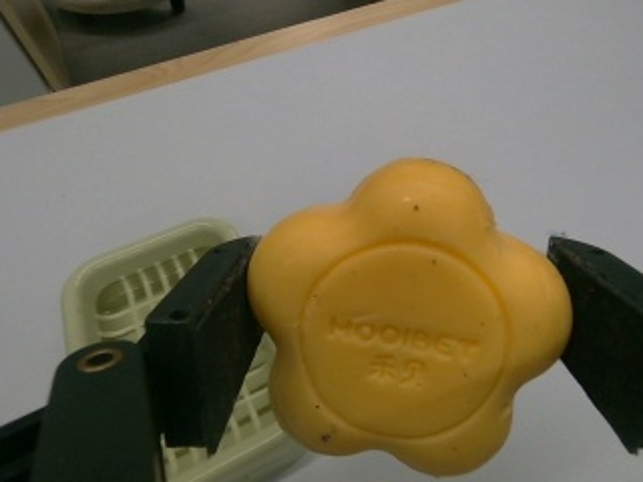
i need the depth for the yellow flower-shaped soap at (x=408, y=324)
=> About 3 inches.
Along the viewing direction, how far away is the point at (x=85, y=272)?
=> About 8 inches.
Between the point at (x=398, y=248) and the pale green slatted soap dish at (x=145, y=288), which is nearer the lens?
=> The point at (x=398, y=248).
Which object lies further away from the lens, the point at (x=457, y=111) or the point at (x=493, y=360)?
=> The point at (x=457, y=111).
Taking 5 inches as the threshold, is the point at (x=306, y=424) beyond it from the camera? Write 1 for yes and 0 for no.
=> 0
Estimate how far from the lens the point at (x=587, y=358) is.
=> About 3 inches.
